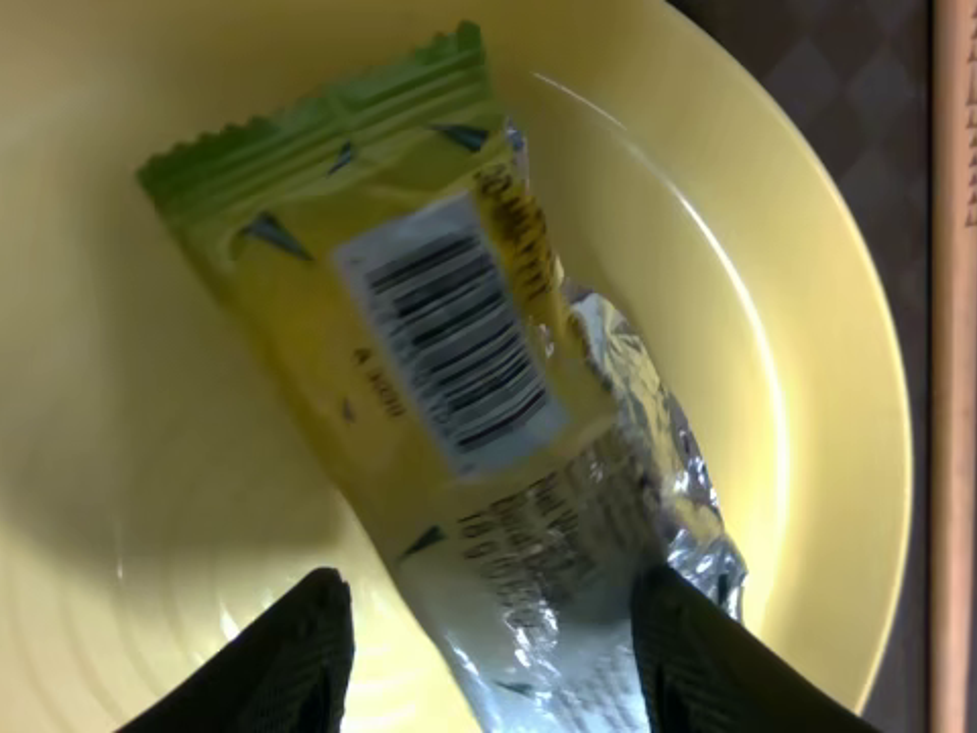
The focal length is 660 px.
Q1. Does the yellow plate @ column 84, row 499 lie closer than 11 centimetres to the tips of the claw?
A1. Yes

